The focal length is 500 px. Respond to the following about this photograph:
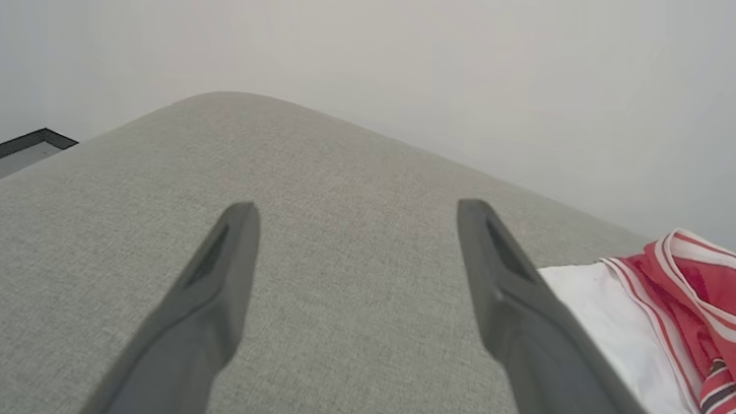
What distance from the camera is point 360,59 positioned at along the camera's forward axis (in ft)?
2.259

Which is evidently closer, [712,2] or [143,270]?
[143,270]

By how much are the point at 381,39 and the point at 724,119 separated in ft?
1.451

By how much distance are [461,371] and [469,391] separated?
1.1 centimetres

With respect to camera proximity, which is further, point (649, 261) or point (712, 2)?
point (712, 2)

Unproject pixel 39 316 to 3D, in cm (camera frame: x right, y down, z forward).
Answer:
(-16.3, 5.4, 25.4)

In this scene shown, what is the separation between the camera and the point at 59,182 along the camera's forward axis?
0.344 meters

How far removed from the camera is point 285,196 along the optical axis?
37.6cm

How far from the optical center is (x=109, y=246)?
0.301 metres

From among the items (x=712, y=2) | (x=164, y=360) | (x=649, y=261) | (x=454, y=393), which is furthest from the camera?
(x=712, y=2)

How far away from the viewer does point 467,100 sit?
0.679m

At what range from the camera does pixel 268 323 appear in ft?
0.918

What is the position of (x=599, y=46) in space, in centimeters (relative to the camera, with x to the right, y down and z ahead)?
(28.4, -19.6, 59.6)

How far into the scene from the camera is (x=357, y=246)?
34.6cm

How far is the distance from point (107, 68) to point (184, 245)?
0.667 m

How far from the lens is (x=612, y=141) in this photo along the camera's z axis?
2.160 feet

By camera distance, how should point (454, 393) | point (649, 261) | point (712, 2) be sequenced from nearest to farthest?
point (454, 393), point (649, 261), point (712, 2)

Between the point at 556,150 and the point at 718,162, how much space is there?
19.7 cm

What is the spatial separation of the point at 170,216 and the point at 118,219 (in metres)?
0.031

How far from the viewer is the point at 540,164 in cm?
70.4

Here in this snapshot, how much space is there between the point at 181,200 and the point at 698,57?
23.34 inches

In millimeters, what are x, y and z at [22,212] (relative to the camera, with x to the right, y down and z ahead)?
(-215, 4, 310)

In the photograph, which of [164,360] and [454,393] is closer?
[164,360]
